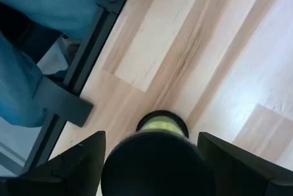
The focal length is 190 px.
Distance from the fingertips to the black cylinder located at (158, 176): 4 cm.
